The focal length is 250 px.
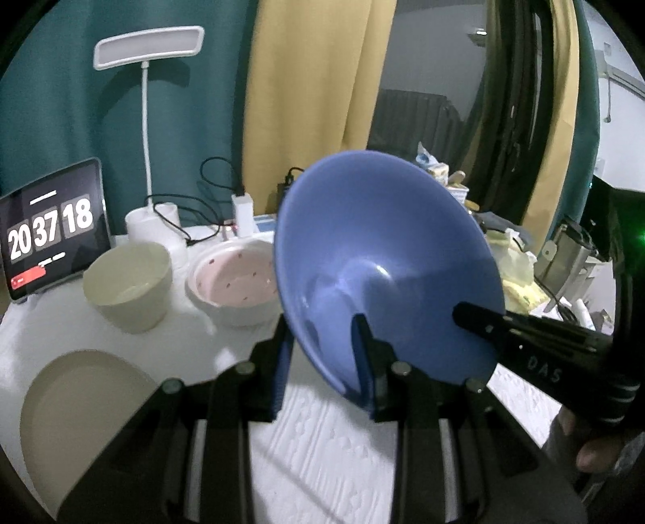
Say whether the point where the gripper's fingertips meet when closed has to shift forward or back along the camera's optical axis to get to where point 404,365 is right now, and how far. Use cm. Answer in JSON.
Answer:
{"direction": "back", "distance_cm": 5.2}

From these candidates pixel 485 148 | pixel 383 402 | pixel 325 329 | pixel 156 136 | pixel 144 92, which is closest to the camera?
pixel 383 402

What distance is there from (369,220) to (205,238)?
11.98 inches

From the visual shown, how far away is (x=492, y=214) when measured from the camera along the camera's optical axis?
478 mm

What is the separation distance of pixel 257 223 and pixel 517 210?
3.479 feet

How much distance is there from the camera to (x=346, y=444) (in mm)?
164

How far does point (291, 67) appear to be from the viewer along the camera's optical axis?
280 millimetres

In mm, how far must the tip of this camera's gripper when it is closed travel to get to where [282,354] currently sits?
41

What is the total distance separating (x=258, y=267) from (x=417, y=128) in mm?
975

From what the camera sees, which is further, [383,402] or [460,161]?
[460,161]

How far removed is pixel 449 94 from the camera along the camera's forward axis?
2.809ft

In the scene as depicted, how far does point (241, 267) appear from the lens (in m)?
0.308

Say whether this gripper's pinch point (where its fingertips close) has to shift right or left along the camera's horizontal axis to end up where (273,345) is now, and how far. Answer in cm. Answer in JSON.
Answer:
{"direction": "left", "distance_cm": 1.9}

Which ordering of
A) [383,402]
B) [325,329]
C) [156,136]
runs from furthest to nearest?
[156,136], [325,329], [383,402]

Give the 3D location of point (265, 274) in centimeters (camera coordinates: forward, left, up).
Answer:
(31.0, 7.0, -1.9)

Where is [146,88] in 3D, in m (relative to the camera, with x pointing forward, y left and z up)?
(0.221, 0.248, 0.244)

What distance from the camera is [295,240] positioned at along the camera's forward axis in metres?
0.129

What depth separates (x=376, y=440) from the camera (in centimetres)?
16.8

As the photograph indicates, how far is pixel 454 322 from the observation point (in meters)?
0.162

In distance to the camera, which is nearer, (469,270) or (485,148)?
(469,270)

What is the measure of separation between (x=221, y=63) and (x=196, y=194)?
231 mm

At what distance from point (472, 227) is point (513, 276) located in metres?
0.202

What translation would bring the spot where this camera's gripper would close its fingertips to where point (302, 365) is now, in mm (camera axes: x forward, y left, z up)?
(99, 18, -70)

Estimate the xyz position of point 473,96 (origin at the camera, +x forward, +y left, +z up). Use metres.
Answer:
(0.883, -0.786, 0.840)

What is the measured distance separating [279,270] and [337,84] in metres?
0.355

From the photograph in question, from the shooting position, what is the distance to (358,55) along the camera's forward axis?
286 mm

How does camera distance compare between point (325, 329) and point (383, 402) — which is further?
point (325, 329)
